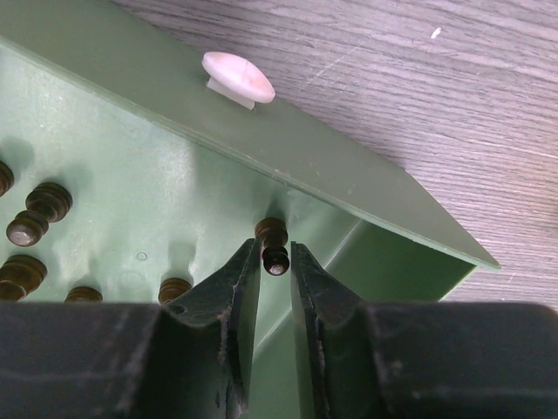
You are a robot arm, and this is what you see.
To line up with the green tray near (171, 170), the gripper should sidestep left.
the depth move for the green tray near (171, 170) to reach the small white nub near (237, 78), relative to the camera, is closer
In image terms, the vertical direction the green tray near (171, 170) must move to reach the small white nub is up.
